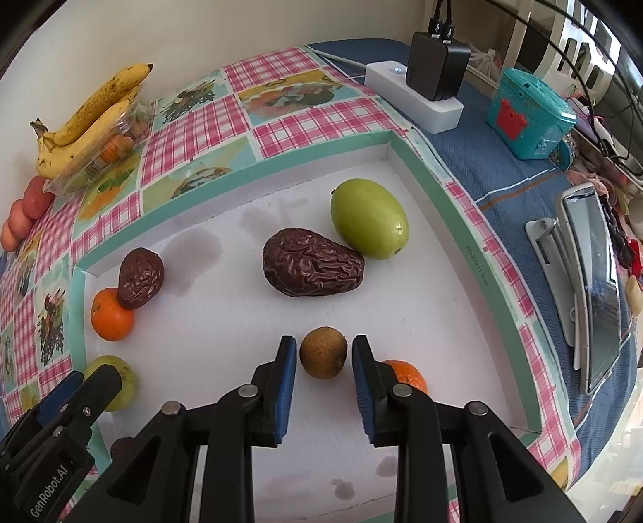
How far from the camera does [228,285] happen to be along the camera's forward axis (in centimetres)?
15.2

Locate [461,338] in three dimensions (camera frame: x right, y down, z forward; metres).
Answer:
(0.084, 0.045, 0.130)

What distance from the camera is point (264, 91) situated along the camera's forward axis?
24.6cm

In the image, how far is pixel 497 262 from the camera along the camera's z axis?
0.489 feet

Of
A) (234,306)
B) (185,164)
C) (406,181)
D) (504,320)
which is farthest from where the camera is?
(185,164)

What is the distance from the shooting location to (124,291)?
12.3cm

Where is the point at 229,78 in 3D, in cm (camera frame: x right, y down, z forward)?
(-13.0, -26.4, 27.6)

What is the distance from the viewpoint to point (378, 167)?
0.591 ft

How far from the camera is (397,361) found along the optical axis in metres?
0.112

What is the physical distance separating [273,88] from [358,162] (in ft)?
0.563

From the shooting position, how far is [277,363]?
0.090 metres

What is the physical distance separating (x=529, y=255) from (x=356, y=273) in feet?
0.477

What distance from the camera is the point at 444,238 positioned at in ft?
0.491

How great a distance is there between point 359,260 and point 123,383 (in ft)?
0.547

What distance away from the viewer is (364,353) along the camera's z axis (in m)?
0.097

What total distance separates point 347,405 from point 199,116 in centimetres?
31.8

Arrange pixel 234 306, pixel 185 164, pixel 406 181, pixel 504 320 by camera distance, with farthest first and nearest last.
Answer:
pixel 185 164 → pixel 406 181 → pixel 234 306 → pixel 504 320

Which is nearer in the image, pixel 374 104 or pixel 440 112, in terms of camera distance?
pixel 440 112

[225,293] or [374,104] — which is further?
[374,104]

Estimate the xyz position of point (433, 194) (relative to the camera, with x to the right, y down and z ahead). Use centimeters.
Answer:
(7.2, -4.4, 14.8)

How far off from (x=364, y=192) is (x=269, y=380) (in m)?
0.102

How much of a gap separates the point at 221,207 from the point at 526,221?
0.804 ft

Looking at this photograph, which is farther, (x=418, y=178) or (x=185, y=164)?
(x=185, y=164)
